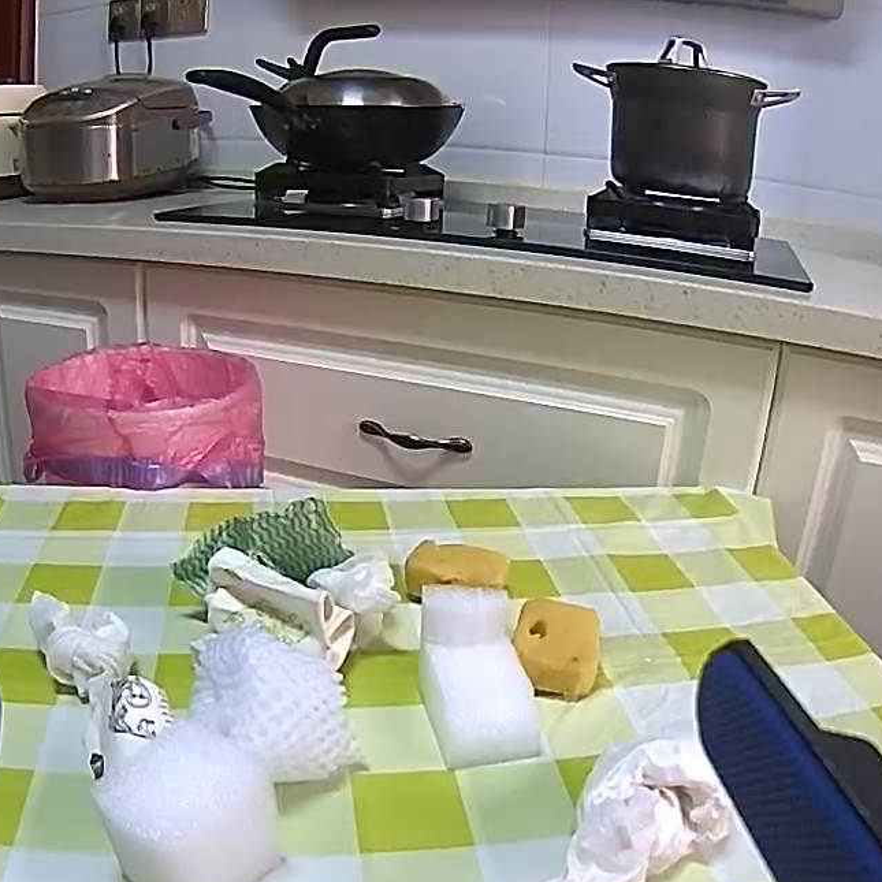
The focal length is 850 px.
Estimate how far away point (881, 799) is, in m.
0.073
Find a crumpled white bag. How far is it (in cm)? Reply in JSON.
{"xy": [642, 825], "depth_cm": 30.5}
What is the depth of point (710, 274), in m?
0.776
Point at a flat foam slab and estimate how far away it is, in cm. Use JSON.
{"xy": [477, 702], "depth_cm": 43.4}
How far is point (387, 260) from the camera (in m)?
0.845
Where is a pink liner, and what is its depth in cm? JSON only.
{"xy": [142, 421], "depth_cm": 73.8}
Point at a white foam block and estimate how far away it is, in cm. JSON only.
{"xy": [186, 827], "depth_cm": 30.5}
